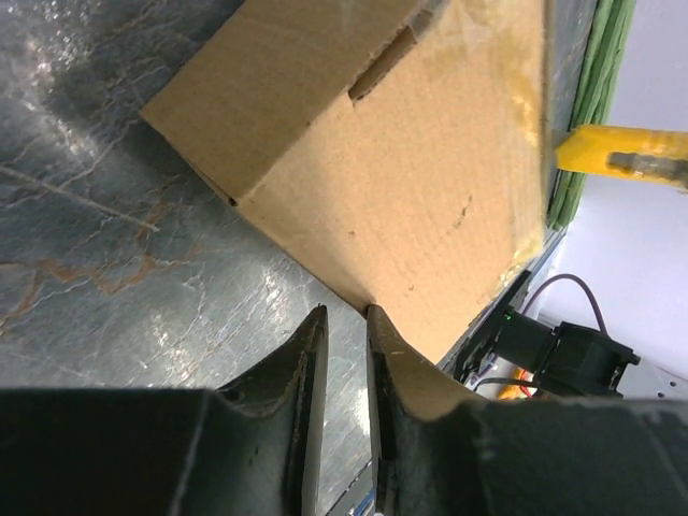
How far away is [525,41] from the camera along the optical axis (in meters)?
0.116

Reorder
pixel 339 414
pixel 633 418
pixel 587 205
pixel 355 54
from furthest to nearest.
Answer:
pixel 587 205 > pixel 339 414 > pixel 355 54 > pixel 633 418

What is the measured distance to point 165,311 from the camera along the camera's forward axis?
13.7cm

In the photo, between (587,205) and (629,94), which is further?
(587,205)

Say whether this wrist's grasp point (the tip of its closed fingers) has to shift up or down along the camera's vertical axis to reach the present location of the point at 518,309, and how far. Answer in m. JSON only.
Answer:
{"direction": "down", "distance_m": 0.053}

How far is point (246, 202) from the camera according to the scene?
0.268 ft

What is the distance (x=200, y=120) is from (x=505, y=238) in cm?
13.9

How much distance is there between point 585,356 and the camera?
1.516 feet

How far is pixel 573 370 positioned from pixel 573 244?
0.360 metres

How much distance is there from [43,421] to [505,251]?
0.615ft

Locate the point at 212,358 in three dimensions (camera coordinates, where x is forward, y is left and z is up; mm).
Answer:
(163, 54, -39)

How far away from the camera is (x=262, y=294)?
172 mm

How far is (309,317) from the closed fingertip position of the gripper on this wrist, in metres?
0.024

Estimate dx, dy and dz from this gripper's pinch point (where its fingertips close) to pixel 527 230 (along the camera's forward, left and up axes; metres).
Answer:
(0.050, -0.086, 0.033)

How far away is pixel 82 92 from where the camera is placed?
9.5 centimetres

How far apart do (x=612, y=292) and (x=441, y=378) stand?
0.821m

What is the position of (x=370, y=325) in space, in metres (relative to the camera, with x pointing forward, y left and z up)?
(0.123, -0.006, -0.019)

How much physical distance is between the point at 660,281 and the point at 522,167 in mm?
703

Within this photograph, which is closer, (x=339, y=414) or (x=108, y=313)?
(x=108, y=313)

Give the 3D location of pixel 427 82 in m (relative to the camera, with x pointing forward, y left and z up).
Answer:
(0.099, -0.018, 0.042)

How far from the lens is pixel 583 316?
32.29 inches

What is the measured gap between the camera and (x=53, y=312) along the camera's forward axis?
10.9 cm

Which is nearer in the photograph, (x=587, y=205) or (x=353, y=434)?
(x=353, y=434)

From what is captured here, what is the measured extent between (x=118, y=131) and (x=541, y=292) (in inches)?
31.15

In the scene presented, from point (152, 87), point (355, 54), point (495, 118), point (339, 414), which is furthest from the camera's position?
point (339, 414)

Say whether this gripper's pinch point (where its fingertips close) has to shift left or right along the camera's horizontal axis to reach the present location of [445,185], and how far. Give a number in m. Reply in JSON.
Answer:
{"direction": "right", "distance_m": 0.031}

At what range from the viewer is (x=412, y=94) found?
0.098 meters
